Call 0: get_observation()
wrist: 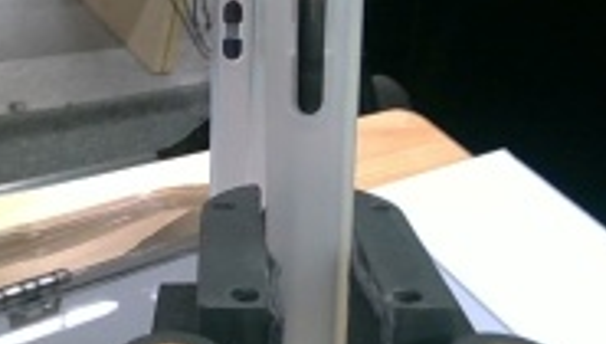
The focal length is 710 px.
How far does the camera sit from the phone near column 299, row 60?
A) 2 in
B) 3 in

B

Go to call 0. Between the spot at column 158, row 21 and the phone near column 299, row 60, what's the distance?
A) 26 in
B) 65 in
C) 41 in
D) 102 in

B

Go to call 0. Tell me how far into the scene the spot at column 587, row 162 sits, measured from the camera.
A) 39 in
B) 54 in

B

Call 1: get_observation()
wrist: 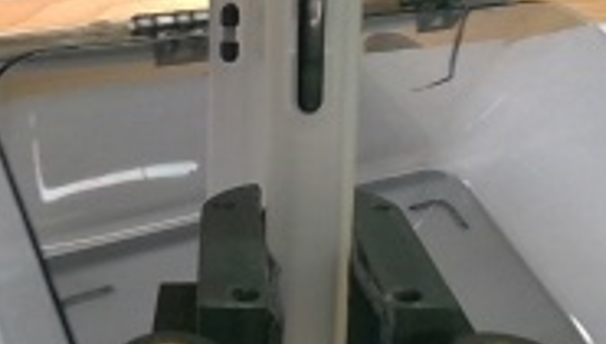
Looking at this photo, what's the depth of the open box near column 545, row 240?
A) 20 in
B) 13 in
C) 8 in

B

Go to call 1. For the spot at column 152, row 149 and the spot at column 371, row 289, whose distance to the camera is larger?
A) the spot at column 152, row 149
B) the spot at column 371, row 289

A

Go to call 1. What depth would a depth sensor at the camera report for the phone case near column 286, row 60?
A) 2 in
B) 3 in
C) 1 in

B

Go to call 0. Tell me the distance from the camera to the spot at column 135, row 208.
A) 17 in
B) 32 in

A

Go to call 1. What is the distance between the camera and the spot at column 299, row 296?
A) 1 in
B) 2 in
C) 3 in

C

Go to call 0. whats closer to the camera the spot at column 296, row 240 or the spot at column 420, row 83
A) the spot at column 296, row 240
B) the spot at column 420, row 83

A

